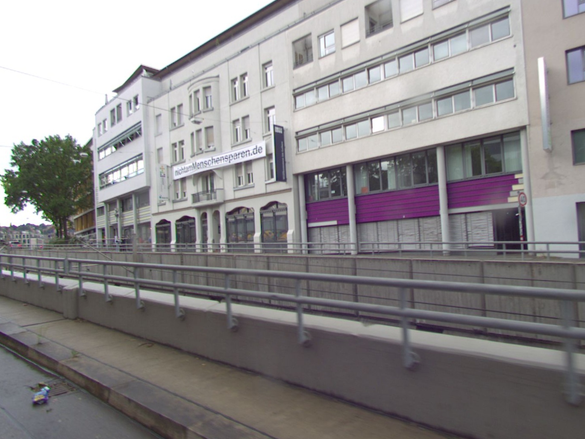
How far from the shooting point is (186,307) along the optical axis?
19.8 m

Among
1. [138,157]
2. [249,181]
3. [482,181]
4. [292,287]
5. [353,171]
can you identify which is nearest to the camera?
[292,287]

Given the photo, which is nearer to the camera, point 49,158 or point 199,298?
point 199,298

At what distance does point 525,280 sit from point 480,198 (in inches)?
544

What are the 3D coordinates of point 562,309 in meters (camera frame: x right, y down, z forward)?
(5.96, 1.94, 9.05)

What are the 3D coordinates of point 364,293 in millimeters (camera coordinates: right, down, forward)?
(2195, 2205, 12816)

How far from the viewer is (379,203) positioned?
26.7 m

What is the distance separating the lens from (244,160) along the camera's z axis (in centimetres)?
3419

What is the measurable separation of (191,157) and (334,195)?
1403 cm

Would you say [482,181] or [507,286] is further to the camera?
[482,181]

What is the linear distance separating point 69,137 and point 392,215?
208 feet

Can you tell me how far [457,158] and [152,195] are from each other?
3189cm

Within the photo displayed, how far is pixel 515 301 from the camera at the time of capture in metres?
9.72

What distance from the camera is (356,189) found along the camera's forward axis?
28.6 metres

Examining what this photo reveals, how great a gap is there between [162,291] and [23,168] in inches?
2233

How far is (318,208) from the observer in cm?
3027

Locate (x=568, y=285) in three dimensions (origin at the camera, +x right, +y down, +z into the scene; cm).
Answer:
(603, 140, 893)

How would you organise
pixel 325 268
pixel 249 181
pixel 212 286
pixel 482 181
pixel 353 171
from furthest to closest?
pixel 249 181 > pixel 353 171 > pixel 482 181 > pixel 212 286 > pixel 325 268

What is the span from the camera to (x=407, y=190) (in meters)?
25.3

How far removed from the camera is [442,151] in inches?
922

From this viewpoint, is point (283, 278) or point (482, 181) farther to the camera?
point (482, 181)

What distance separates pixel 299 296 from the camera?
48.2ft

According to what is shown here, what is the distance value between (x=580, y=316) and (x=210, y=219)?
32.0m
